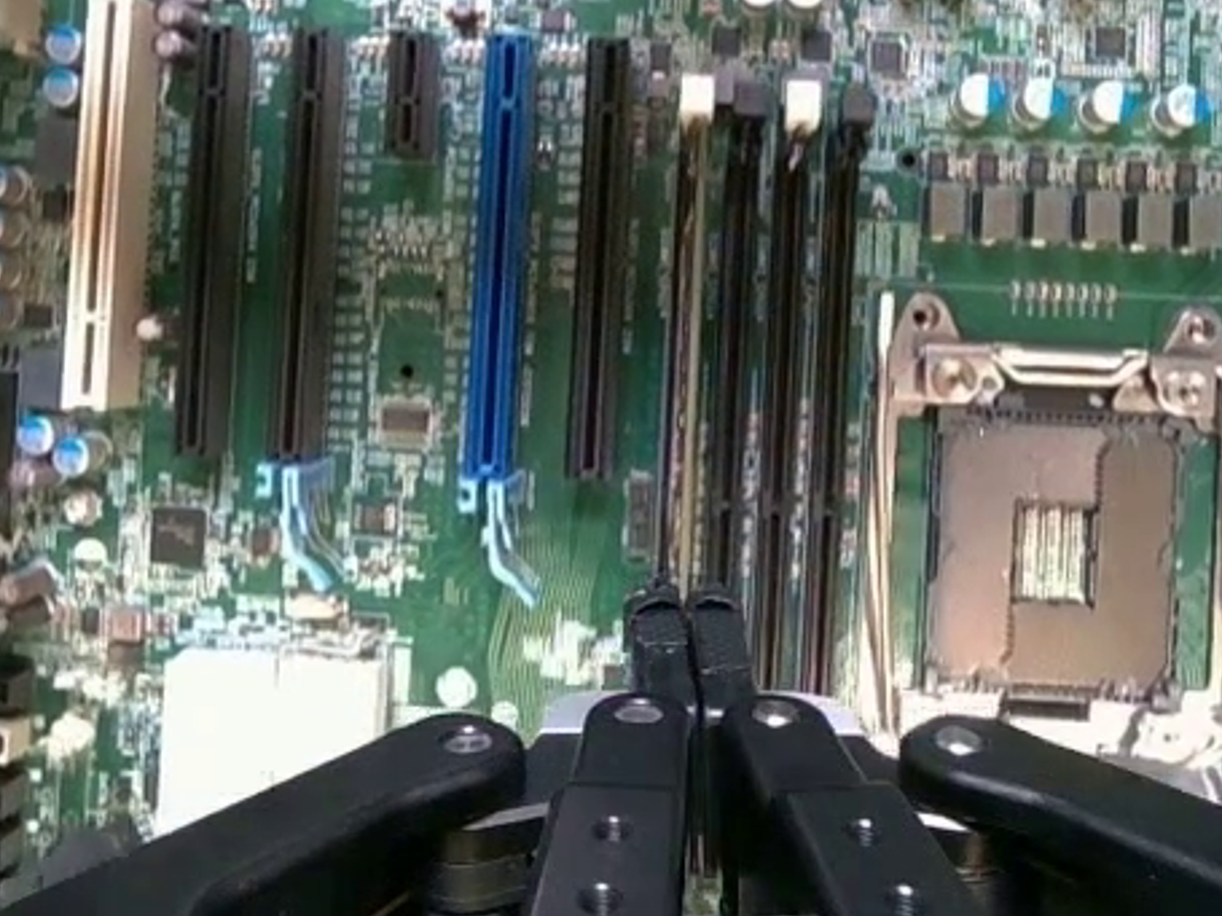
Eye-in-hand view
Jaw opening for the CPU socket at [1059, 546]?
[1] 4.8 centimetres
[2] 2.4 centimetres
1
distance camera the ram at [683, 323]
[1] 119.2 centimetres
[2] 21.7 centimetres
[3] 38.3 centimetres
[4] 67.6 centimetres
2
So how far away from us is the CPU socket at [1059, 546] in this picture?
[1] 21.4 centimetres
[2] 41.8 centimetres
1
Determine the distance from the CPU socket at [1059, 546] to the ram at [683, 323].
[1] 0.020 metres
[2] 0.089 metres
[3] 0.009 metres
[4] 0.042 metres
2
